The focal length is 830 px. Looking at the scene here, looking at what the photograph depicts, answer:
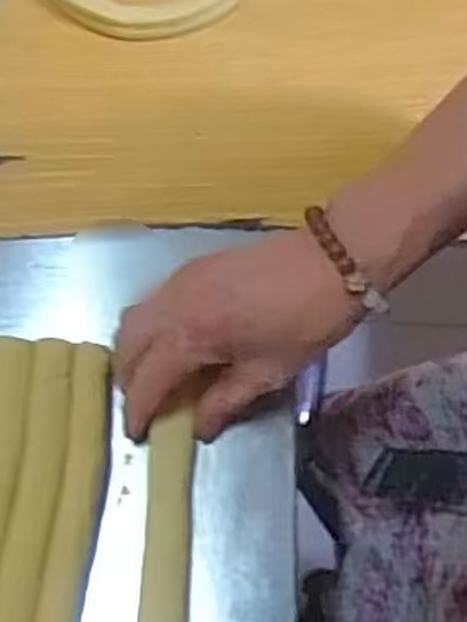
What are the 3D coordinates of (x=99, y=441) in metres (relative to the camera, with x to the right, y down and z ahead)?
(-0.068, 0.066, 0.426)

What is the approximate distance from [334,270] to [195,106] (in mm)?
194

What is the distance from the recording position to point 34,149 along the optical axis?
19.81 inches

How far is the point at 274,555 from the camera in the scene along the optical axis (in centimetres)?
41.8

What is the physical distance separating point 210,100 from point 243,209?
0.082 m

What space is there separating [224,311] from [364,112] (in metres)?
0.214

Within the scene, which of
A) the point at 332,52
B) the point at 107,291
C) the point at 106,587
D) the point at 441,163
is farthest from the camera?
the point at 332,52

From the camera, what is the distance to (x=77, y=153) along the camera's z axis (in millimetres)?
501

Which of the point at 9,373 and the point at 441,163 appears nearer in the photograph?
the point at 441,163

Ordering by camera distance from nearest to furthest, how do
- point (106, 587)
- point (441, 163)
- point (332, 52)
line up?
point (441, 163) → point (106, 587) → point (332, 52)

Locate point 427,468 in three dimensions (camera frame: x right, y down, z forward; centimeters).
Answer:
(10.0, 8.0, 44.1)

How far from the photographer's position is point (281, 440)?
0.439 m

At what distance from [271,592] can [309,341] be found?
0.125 m

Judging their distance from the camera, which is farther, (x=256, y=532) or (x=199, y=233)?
(x=199, y=233)

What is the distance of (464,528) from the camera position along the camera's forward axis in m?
0.391

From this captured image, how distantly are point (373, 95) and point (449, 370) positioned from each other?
0.596 feet

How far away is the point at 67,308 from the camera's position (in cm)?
47.2

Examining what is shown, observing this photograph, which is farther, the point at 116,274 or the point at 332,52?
the point at 332,52

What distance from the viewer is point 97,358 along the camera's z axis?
0.433 m

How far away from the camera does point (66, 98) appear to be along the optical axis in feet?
1.699

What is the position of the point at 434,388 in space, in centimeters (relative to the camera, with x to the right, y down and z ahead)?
(11.3, 4.3, 47.9)

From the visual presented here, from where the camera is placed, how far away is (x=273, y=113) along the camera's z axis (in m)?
0.517

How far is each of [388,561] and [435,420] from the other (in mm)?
87
